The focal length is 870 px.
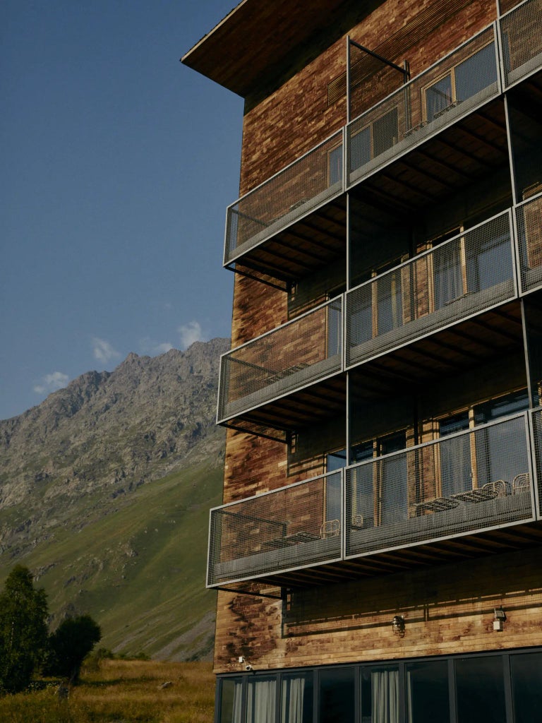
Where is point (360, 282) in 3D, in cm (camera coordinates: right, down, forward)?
(182, -159, 1745)

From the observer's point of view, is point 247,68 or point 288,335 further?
point 247,68

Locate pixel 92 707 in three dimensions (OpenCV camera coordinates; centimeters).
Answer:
(-868, 1676, 4197)

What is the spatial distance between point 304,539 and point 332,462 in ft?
7.98

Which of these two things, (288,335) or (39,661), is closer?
(288,335)

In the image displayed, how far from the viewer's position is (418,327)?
45.3 ft

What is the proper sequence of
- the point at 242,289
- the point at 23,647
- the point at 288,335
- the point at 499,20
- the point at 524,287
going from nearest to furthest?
the point at 524,287 → the point at 499,20 → the point at 288,335 → the point at 242,289 → the point at 23,647

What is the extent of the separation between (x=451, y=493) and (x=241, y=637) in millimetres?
6497

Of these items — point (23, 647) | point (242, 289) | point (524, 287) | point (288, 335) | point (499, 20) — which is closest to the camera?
point (524, 287)

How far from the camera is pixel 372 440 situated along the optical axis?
15.7 metres

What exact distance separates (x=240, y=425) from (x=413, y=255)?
514 cm

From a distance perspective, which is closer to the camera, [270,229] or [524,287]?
[524,287]

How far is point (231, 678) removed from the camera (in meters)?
16.7

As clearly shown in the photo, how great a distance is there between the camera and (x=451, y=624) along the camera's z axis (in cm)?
1314

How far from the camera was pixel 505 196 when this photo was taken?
49.3 ft

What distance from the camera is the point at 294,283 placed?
64.3 feet

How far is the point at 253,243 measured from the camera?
61.2ft

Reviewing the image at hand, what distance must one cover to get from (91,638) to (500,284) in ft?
169

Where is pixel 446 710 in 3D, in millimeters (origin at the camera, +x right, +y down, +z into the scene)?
(2529, 5033, 12477)

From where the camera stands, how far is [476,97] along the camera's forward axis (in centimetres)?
1419

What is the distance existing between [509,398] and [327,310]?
399 cm

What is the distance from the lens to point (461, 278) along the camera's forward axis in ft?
44.8

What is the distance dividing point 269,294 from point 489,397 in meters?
7.36
